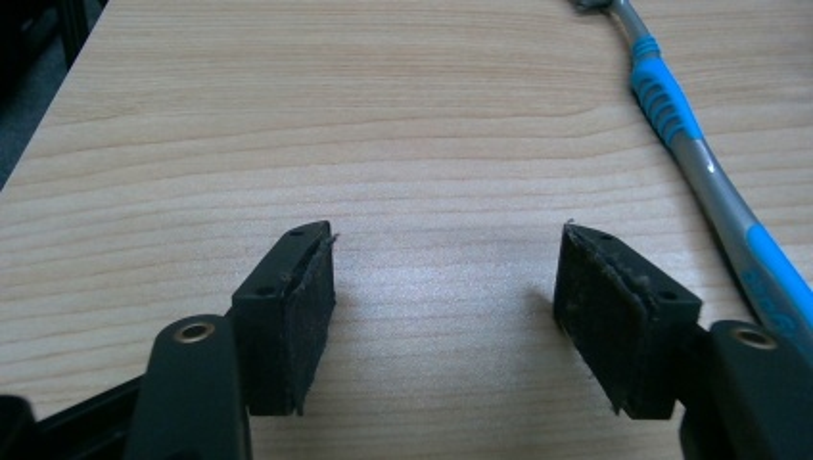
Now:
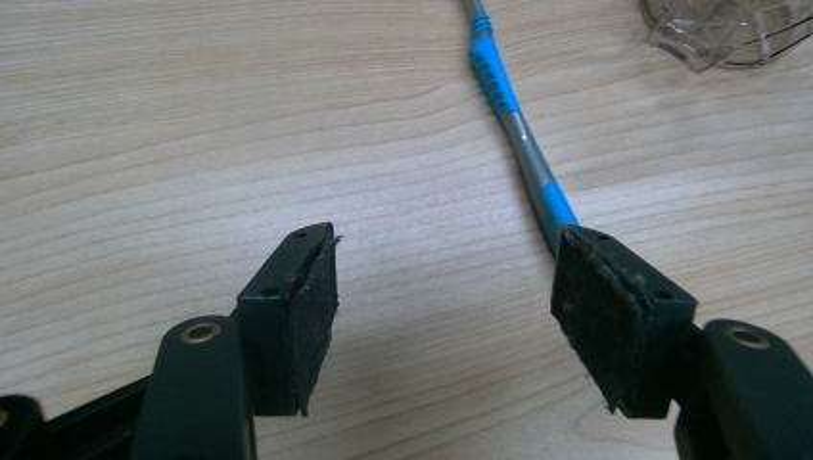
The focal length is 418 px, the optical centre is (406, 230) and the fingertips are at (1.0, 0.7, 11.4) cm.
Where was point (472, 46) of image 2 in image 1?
[634, 69]
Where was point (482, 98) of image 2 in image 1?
[644, 125]
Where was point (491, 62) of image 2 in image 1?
[665, 82]
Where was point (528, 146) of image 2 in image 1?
[717, 181]
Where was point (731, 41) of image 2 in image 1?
out of view
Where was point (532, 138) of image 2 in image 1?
[722, 172]
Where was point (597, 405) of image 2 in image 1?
out of view
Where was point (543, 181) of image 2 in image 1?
[743, 224]
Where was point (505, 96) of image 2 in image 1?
[684, 121]
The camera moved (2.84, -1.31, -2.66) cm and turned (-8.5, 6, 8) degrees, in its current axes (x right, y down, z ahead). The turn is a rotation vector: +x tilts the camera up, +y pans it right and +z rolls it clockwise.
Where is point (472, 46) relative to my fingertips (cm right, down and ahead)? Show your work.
In image 1: (634, 69)
Lens distortion: small
Corrected for the turn = (634, 69) rotated by (8.5, -6, -8) degrees = (566, -26)
Shift in x = 566 − 472 = 94 px
Pixels from centre = 566 − 406 = 160 px
Depth = (focal length × move right − pixels from centre × move ahead) / shift = (418 × 2.84 − 160 × (-2.66)) / 94 = (1187.12 − (-425.6)) / 94 = 1612.72 / 94 = 17.2 cm
Right of the camera = (x − centre x) × depth / focal length = (472 − 406) × 17.2 / 418 = 2.7 cm
Down from the camera = (y − centre y) × depth / focal length = (46 − 230) × 17.2 / 418 = -7.6 cm
From the fingertips = (right, down, depth) − fingertips = (2.7, -7.6, 17.2) − (1.0, 0.7, 11.4) = (1.7, -8.3, 5.8) cm
If I closed now, would that point be between the fingertips? no
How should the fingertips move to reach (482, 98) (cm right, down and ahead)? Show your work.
In image 1: (644, 125)
Lens distortion: small
Corrected for the turn = (644, 125) rotated by (8.5, -6, -8) degrees = (579, 34)
Shift in x = 579 − 482 = 97 px
Pixels from centre = 579 − 406 = 173 px
Depth = (focal length × move right − pixels from centre × move ahead) / shift = (418 × 2.84 − 173 × (-2.66)) / 97 = (1187.12 − (-460.18)) / 97 = 1647.3 / 97 = 17.0 cm
Right of the camera = (x − centre x) × depth / focal length = (482 − 406) × 17.0 / 418 = 3.1 cm
Down from the camera = (y − centre y) × depth / focal length = (98 − 230) × 17.0 / 418 = -5.4 cm
From the fingertips = (right, down, depth) − fingertips = (3.1, -5.4, 17.0) − (1.0, 0.7, 11.4) = (2.1, -6.1, 5.6) cm
If I closed now, would that point be between the fingertips? no
